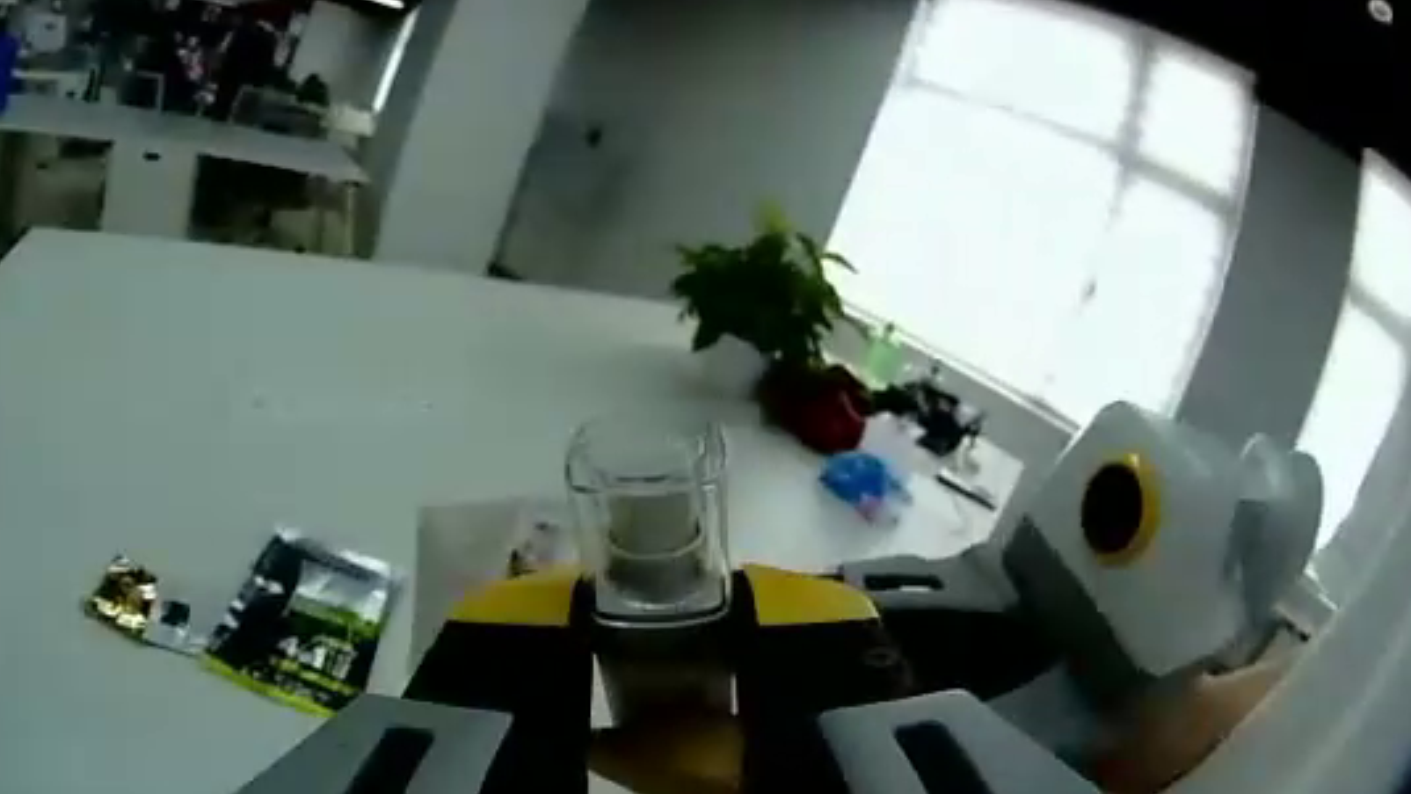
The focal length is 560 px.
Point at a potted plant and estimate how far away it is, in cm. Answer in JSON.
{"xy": [763, 291], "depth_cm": 103.8}
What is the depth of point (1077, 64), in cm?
163.7
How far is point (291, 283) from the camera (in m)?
0.832
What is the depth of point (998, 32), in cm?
187.4
